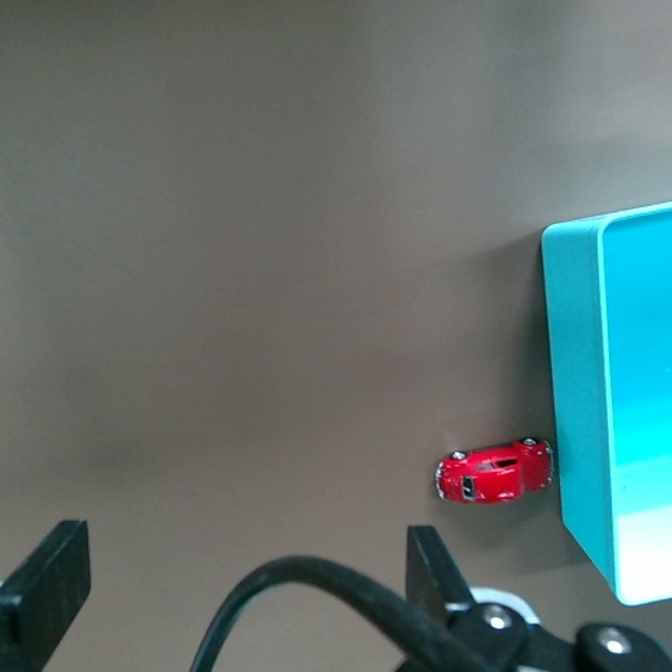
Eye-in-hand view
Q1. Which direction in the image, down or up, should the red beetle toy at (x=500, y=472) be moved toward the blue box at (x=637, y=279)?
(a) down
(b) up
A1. b

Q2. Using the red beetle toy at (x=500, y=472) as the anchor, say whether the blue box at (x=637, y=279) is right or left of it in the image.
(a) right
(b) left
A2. a

